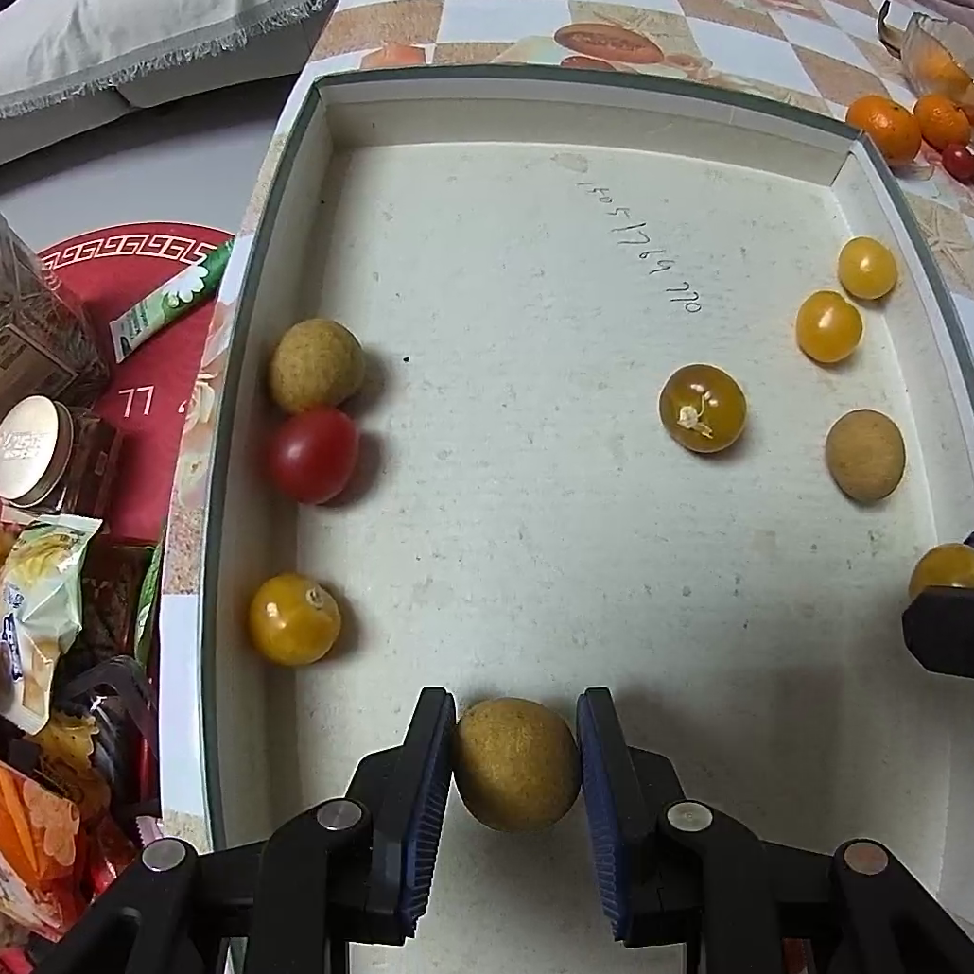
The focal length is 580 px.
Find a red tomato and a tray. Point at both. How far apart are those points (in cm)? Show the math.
Red tomato: pixel (313, 453), depth ≈ 13.1 cm
Tray: pixel (523, 534), depth ≈ 14.8 cm
Gap across the image ≈ 5.4 cm
Depth gap = 14.8 - 13.1 = 1.7 cm
Total distance = √(gap across the image² + depth gap²) = √(5.4² + 1.7²) = 5.7 cm
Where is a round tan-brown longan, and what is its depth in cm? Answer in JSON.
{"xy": [865, 444], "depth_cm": 13.8}
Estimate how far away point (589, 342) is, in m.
0.160
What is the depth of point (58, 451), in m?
0.279
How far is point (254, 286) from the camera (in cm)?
12.9
